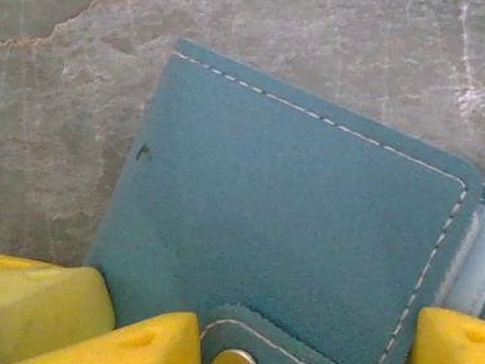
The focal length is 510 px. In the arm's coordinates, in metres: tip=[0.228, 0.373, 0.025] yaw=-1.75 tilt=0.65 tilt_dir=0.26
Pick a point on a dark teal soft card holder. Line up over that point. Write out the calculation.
Dark teal soft card holder: pixel (269, 200)
Spot straight below the gripper: (307, 336)
Gap right in the picture ≈ -0.007 m
Gap up in the picture ≈ 0.025 m
Picture right, in the arm's axes = (cos(yaw), sin(yaw)) = (cos(-1.75), sin(-1.75)) = (-0.178, -0.984)
Picture up, in the arm's axes = (-sin(yaw), cos(yaw)) = (0.984, -0.178)
Move = gap right × picture right + gap up × picture up = -0.007 × (-0.178, -0.984) + 0.025 × (0.984, -0.178) = (0.026, 0.002) m
Goal = tip + move = (0.228, 0.373) + (0.026, 0.002) = (0.254, 0.375) m
Distance to move = √(0.026² + 0.002²) = 0.026 m
Lined up already (within 0.02 m)? 0.026 ≥ 0.02, so no
